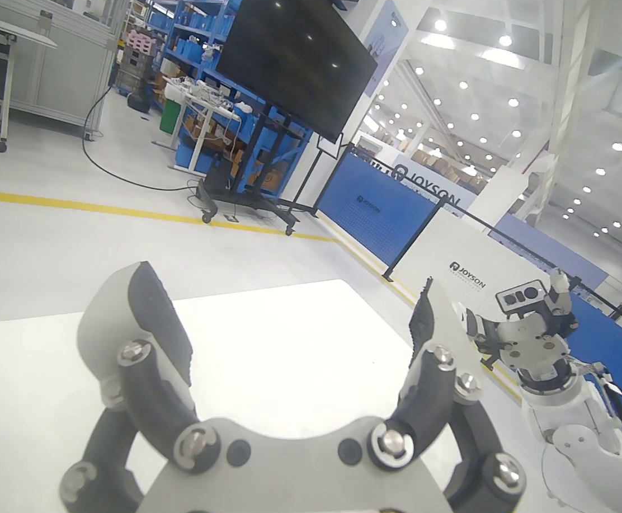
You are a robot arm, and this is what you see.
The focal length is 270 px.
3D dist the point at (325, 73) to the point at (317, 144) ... 824 mm.
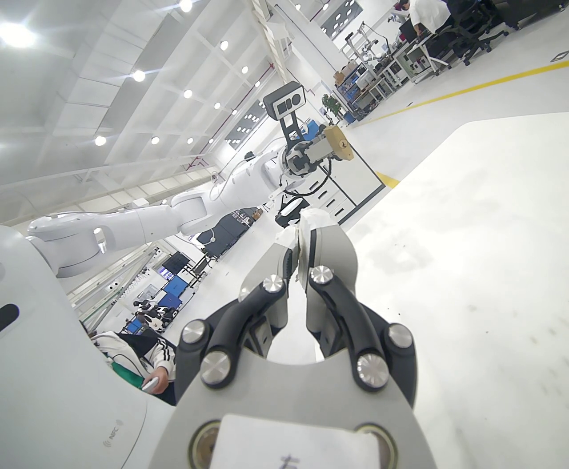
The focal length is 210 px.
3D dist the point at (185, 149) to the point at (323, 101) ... 4163 mm.
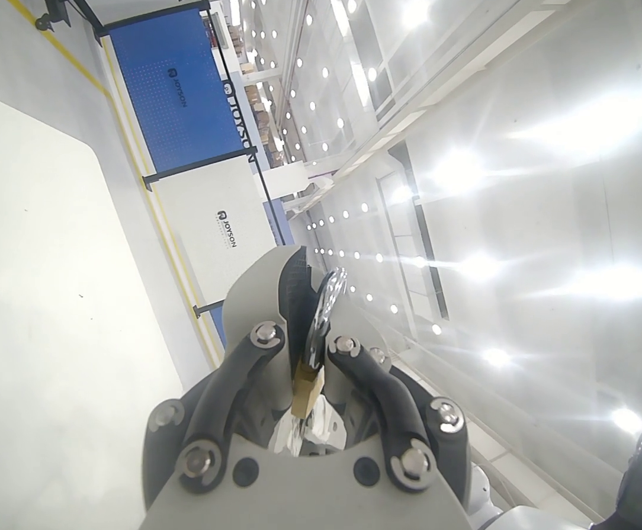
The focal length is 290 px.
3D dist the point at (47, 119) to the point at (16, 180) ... 1799 mm.
